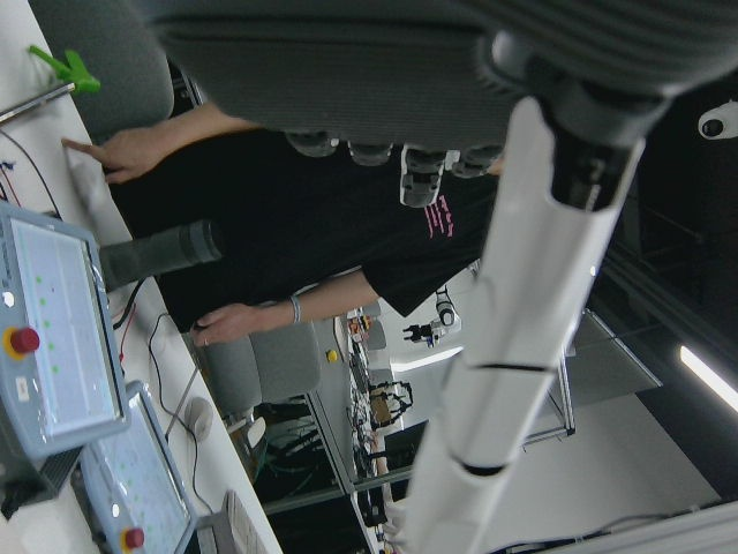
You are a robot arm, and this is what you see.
quick q: the point at (200, 465) under 2000 mm from the cam?
Yes.
How far is the point at (436, 241) from where the picture was taken? A rough figure will do. Tell me briefly.
Depth: 1125 mm.
For my depth test, please say which of the point at (210, 147) and the point at (38, 260) is the farther object. Tell me briefly.
The point at (210, 147) lies farther out.
From the camera, how far is the point at (527, 31)? A rough figure will do. Tell me briefly.
I'd estimate 60 mm.
distance camera the point at (264, 320)
A rough figure will do. Tell me briefly.
It's roughly 1068 mm from the lens.
